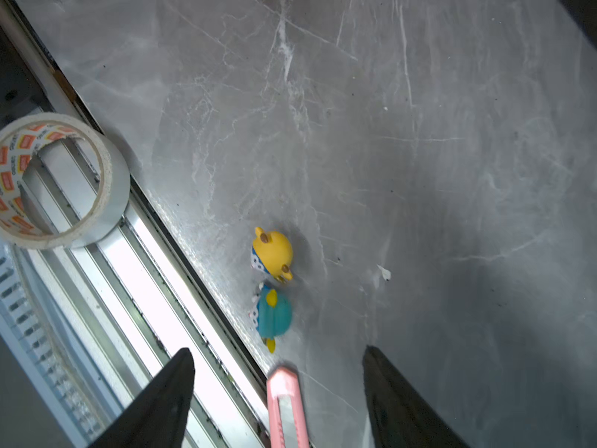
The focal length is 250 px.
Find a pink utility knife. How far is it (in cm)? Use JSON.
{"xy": [282, 385], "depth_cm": 18.9}
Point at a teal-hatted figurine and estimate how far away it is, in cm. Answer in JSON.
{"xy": [269, 316], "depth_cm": 15.7}
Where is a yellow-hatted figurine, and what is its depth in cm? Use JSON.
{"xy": [272, 252], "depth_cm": 16.1}
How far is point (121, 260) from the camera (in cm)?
20.2
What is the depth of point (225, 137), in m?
0.207
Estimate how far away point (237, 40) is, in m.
0.212
